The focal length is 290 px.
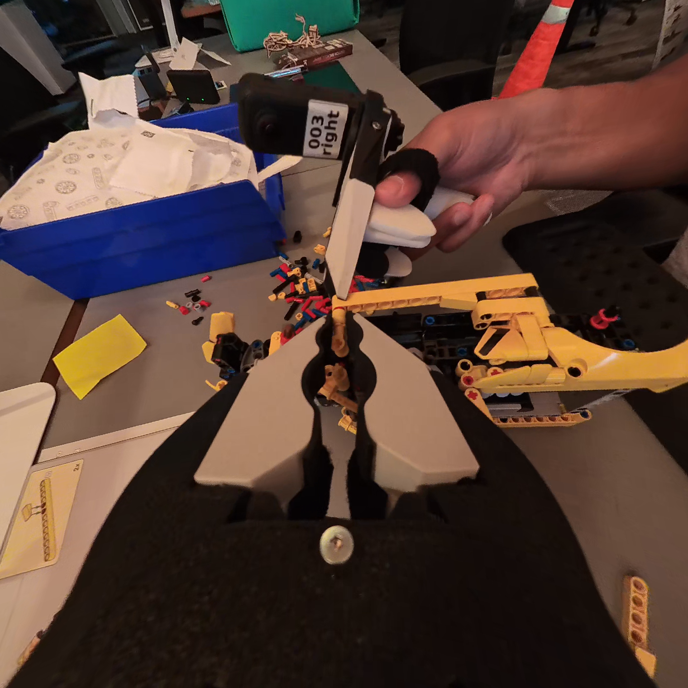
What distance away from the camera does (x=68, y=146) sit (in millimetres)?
344

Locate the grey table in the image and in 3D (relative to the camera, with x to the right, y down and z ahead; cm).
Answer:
(148, 372), at (-19.7, 2.9, 29.1)

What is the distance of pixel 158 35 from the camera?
79.01 inches

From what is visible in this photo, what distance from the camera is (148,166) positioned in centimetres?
31.3

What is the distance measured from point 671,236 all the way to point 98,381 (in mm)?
636

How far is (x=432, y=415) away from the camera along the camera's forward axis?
8.0cm

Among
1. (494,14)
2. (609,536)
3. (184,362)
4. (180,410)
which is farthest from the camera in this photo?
(494,14)

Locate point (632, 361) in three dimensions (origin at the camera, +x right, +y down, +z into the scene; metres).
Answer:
(0.120, 0.007, 0.120)

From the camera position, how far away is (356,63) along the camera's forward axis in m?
0.74

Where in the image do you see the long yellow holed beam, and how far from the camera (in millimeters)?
(428, 297), 145 millimeters

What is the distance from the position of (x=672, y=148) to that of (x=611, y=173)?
4.8 cm

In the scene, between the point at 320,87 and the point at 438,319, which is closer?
the point at 438,319

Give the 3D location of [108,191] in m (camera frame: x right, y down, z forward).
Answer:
(-0.263, -0.170, 0.323)

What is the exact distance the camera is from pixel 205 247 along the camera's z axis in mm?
330

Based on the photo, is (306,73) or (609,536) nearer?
(609,536)

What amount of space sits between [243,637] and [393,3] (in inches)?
219.46

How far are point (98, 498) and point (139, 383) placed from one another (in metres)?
0.10

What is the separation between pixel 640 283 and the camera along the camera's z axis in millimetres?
254

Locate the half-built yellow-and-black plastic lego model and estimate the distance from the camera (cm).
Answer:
(514, 350), 12.8 cm

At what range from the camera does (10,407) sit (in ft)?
0.94
